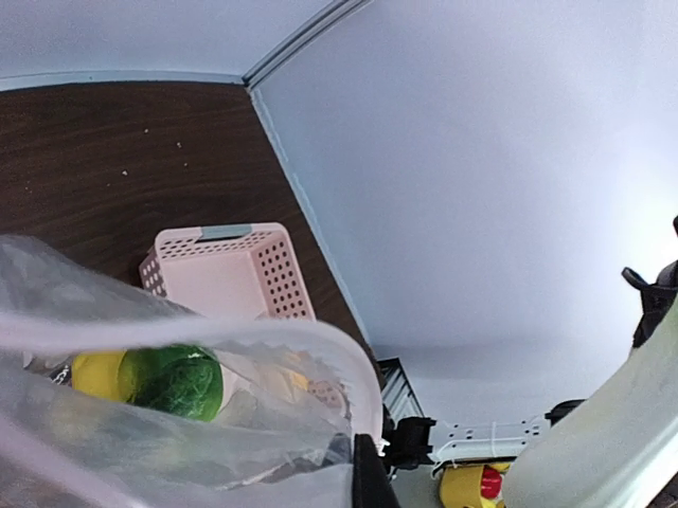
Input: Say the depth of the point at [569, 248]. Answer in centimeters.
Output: around 53.9 cm
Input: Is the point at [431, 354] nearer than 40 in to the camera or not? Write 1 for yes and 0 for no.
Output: 1
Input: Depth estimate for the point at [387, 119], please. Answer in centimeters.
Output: around 61.2 cm
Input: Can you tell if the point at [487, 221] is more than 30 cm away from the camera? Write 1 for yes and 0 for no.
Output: 1
